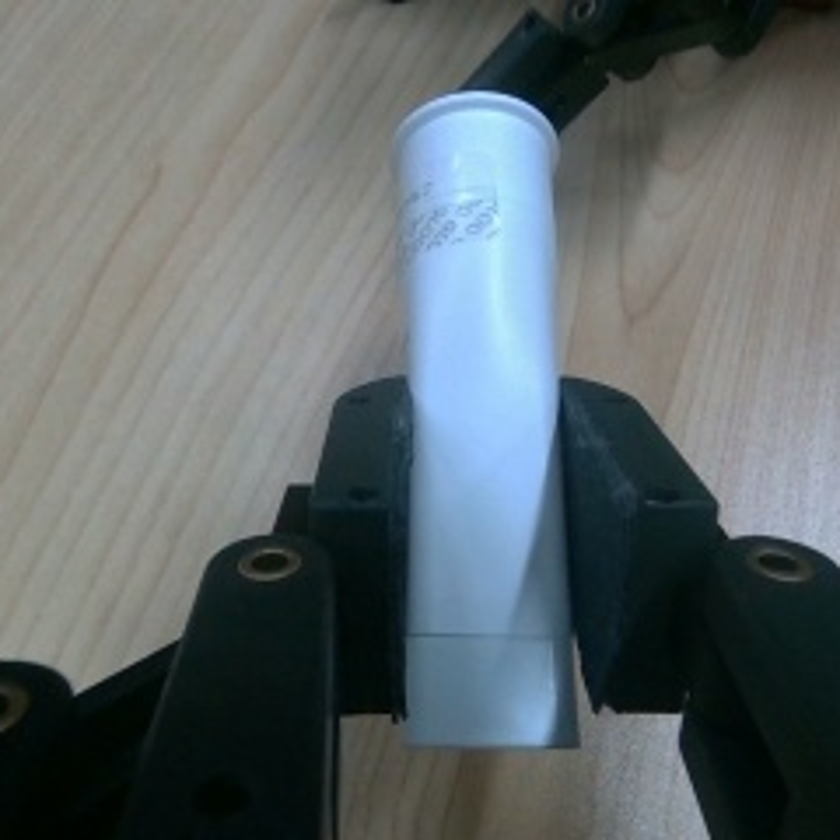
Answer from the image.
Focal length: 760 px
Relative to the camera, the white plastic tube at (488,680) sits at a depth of 8.7 cm.
